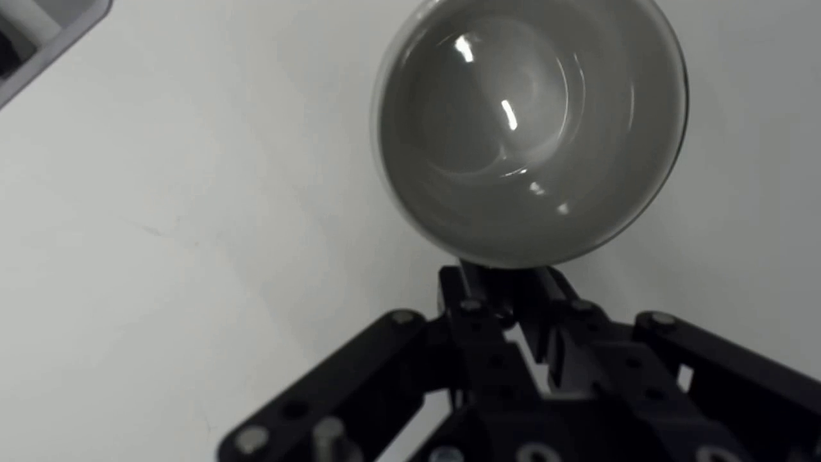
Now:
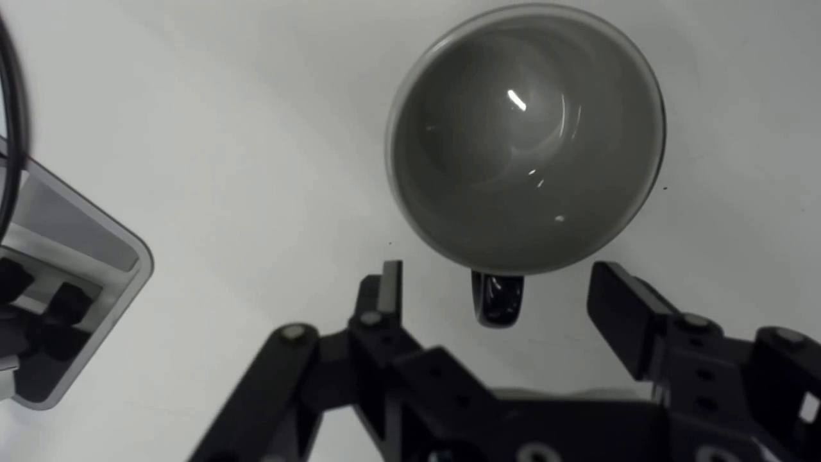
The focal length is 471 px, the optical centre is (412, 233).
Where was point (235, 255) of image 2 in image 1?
[214, 19]
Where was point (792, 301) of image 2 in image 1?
[791, 238]
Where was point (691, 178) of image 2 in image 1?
[741, 68]
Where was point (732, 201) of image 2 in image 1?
[772, 108]
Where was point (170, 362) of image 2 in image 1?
[100, 139]
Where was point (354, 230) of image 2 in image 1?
[363, 26]
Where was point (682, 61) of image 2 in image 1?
out of view
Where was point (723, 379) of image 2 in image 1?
on the gripper
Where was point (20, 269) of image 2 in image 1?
out of view
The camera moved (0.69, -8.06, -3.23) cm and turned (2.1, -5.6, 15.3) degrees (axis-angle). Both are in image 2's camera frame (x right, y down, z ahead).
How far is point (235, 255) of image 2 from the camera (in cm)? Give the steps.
In image 1: (214, 19)
Lens distortion: small
With the camera's turn undone = (214, 19) rotated by (-2.1, 5.6, -15.3) degrees = (224, 98)
Shift in y = 98 - 255 = -157 px
Pixels from centre = 98 - 233 = -135 px
Depth = (focal length * move down - pixels from centre * move ahead) / shift = (471 * (-8.06) - (-135) * (-3.23)) / (-157) = (-3796.26 - 436.05) / (-157) = -4232.31 / (-157) = 27.0 cm
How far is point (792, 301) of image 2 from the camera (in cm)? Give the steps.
In image 1: (791, 238)
Lens distortion: small
With the camera's turn undone = (791, 238) rotated by (-2.1, 5.6, -15.3) degrees = (860, 141)
Shift in y = 141 - 301 = -160 px
Pixels from centre = 141 - 233 = -92 px
Depth = (focal length * move down - pixels from centre * move ahead) / shift = (471 * (-8.06) - (-92) * (-3.23)) / (-160) = (-3796.26 - 297.16) / (-160) = -4093.42 / (-160) = 25.6 cm
